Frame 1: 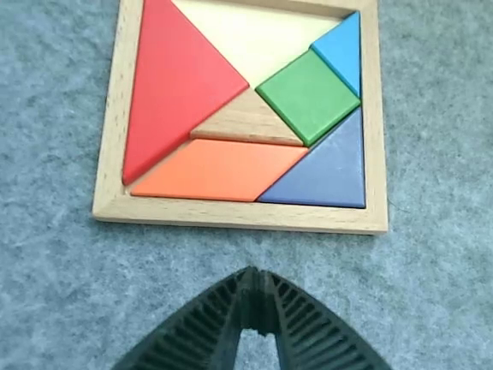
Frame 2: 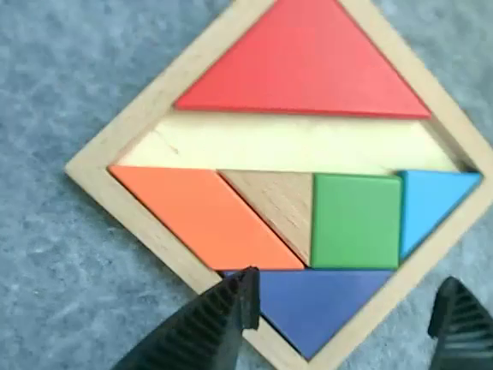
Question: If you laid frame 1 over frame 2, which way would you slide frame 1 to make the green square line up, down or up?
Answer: down

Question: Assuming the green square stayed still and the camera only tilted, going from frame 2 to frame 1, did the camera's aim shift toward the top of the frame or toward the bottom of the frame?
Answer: toward the bottom of the frame

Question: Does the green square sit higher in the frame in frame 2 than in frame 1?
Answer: no

